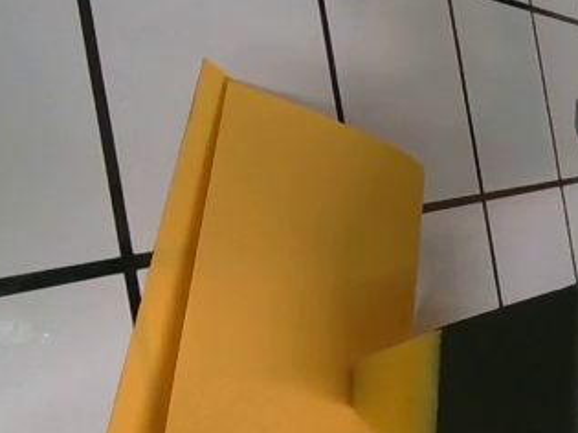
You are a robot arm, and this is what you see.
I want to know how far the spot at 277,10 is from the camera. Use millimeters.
240mm.

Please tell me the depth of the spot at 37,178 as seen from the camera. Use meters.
Roughly 0.167m from the viewpoint.

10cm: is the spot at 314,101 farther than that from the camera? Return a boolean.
true

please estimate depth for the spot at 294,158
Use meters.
It's roughly 0.233m from the lens.

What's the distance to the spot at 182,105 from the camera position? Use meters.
0.203m from the camera.

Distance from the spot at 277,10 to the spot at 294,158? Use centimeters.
It's about 5.0cm.

